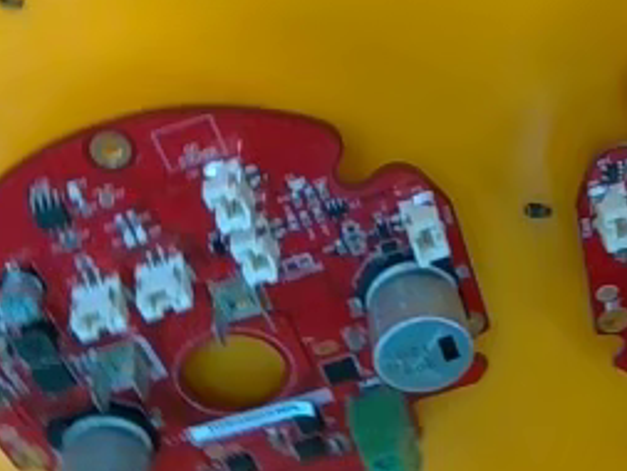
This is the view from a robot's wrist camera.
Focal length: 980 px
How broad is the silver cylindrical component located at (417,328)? 0.6 inches
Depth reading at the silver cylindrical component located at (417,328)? 6.0 inches
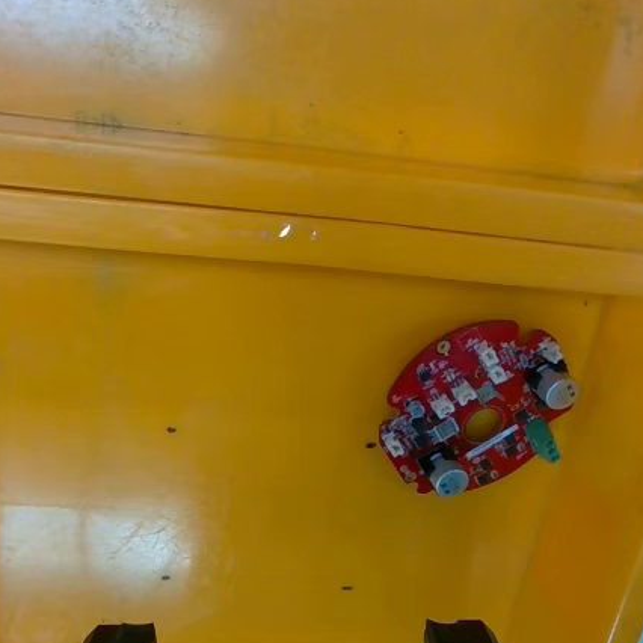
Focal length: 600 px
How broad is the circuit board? 3.4 inches
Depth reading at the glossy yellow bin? 7.1 inches
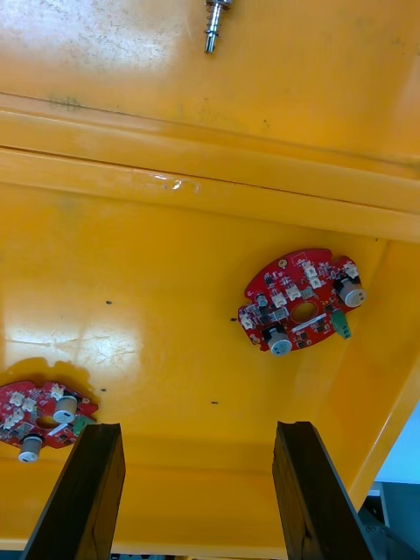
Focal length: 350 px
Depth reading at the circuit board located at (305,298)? 9.8 inches
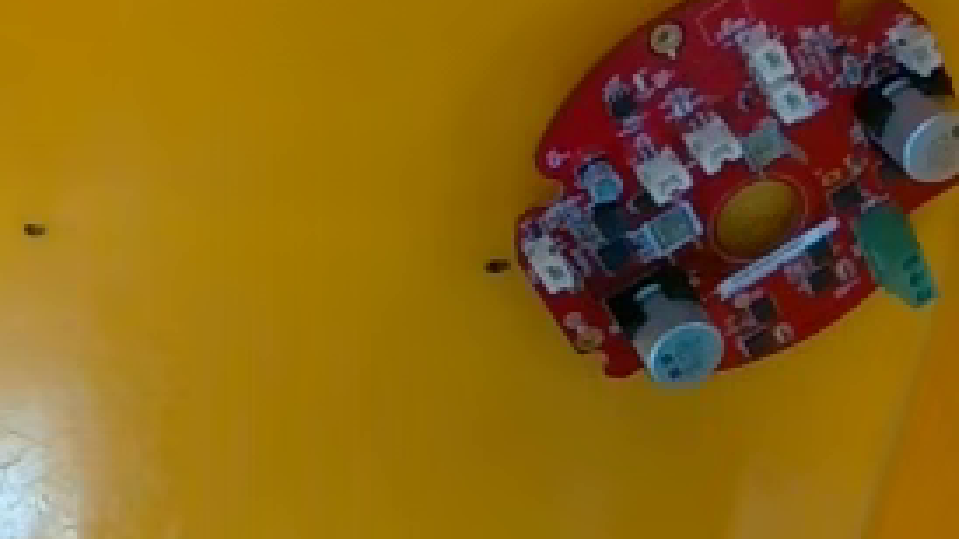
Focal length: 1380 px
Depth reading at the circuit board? 10.7 inches
